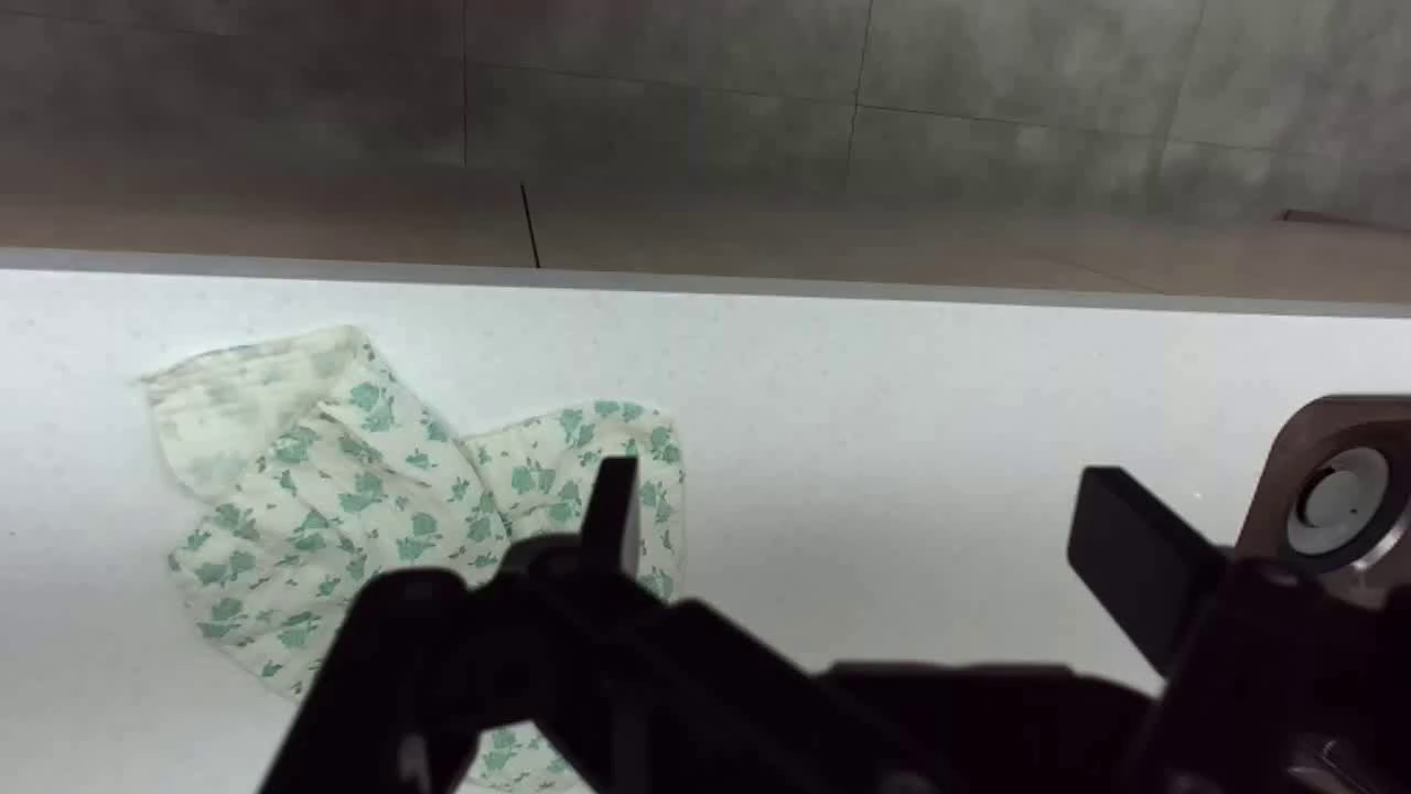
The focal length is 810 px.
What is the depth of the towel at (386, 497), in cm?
40.7
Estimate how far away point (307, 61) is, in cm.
110.8
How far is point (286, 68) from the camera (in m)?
1.105
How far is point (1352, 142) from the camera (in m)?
1.543
